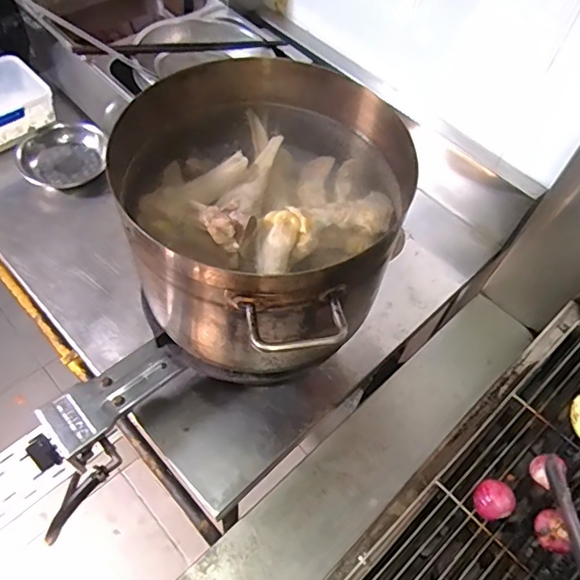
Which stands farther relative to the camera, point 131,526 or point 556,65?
point 131,526

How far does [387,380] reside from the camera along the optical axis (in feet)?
3.021

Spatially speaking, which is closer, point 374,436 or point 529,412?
point 529,412

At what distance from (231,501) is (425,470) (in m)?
0.273

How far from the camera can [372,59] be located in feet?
3.455

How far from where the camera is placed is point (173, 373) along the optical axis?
28.50 inches

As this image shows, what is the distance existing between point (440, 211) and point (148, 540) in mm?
1051

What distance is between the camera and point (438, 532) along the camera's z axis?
0.540 metres

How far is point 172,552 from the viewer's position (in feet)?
4.162

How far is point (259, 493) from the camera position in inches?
31.11

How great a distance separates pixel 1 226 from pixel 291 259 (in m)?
0.688

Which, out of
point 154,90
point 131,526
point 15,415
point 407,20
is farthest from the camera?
point 15,415

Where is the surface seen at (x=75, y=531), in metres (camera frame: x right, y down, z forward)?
(-0.538, 0.607, 1.289)

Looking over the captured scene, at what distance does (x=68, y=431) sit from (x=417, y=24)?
87.3cm

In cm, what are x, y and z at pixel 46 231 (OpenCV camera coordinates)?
(-45.4, -10.8, 97.1)

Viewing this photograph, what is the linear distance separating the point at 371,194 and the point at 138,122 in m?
0.287

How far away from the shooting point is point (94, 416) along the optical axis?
2.238 feet

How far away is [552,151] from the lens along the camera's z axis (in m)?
0.796

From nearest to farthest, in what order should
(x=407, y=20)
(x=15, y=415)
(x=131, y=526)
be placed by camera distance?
(x=407, y=20) < (x=131, y=526) < (x=15, y=415)

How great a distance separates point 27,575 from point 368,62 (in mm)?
1403

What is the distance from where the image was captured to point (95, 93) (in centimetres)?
117.4

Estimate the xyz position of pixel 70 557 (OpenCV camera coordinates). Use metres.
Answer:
(-0.540, 0.658, 1.261)

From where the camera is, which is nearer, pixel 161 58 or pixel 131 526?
pixel 161 58
